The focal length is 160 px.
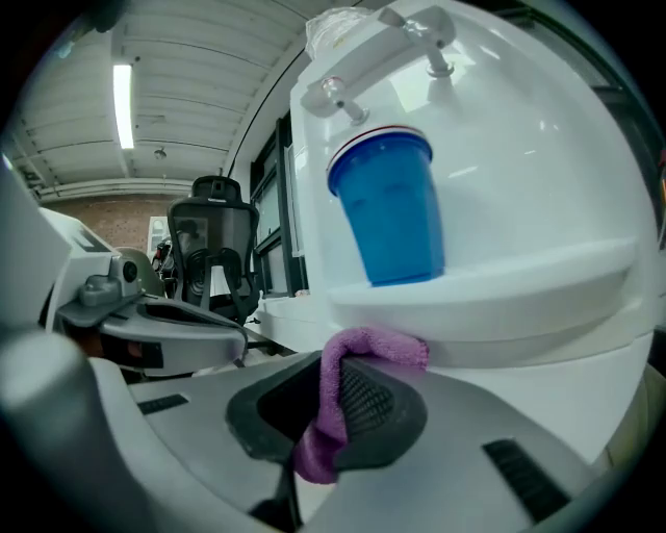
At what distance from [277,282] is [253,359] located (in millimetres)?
1013

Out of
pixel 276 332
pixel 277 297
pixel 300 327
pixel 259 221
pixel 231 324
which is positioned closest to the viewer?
pixel 231 324

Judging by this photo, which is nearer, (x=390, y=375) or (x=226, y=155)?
(x=390, y=375)

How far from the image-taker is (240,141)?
5.493 feet

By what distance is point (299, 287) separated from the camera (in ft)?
4.44

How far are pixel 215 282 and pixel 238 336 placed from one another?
0.78 metres

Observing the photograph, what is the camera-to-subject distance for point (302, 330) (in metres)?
0.78

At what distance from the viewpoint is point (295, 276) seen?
134.9 cm

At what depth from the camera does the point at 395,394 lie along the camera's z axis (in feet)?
0.17

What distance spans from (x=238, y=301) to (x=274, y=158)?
2.07m

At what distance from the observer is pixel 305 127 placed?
0.551ft

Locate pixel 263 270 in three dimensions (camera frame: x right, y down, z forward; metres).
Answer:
(-0.951, -0.030, 2.039)

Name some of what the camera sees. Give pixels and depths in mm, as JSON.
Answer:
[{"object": "purple cloth", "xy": [361, 348], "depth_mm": 92}]

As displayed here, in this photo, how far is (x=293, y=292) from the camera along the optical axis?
1322 mm

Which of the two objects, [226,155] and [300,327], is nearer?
[300,327]

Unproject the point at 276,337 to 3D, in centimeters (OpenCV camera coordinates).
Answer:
(-40.3, 46.0, 102.6)

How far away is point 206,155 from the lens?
1810mm

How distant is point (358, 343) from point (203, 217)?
975mm
